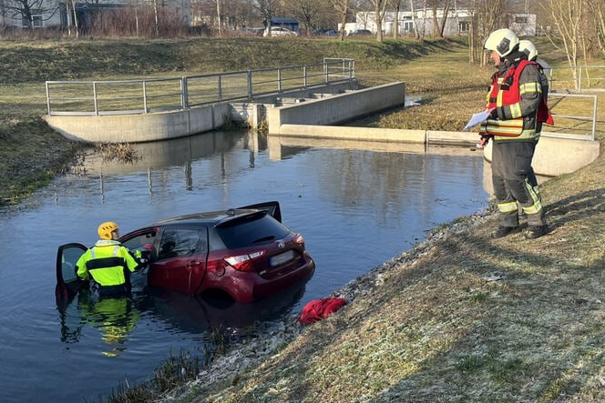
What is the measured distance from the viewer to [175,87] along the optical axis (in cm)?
3543

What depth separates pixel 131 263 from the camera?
939cm

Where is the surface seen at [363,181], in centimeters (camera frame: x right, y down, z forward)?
(146, -48, 1755)

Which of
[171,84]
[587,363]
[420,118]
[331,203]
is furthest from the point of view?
[171,84]

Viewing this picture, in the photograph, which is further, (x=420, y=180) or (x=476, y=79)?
(x=476, y=79)

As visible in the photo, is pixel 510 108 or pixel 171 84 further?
pixel 171 84

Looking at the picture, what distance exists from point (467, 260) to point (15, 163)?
1509cm

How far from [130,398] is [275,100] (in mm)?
25025

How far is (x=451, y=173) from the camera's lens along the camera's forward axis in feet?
60.8

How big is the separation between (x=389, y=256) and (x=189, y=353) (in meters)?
4.28

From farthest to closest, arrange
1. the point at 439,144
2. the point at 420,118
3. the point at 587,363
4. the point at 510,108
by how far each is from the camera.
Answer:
the point at 420,118 > the point at 439,144 > the point at 510,108 > the point at 587,363

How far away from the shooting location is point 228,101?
93.9ft

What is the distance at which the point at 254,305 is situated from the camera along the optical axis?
358 inches

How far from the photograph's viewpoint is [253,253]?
9.01m

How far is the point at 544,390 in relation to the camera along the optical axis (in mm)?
4486

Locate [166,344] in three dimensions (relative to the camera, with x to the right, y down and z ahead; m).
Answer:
(-1.56, 1.64, 8.24)

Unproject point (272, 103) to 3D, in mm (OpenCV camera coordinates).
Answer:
(-1244, -4117, 30666)

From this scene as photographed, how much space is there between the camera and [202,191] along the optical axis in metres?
16.8

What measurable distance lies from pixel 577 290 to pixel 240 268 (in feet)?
13.5

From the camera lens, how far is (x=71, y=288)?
9.66m

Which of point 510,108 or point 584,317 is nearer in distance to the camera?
point 584,317

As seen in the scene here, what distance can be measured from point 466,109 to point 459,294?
24497mm

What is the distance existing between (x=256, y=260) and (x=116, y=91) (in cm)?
2665
